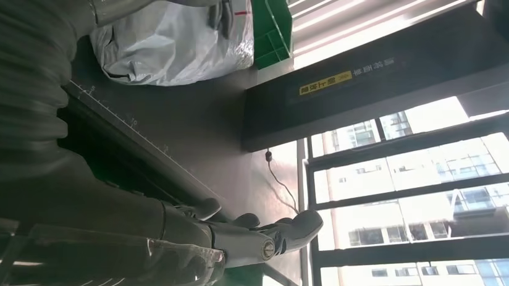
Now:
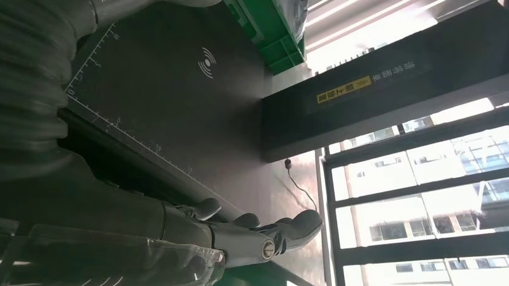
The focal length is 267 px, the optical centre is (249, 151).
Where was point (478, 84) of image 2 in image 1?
[455, 80]
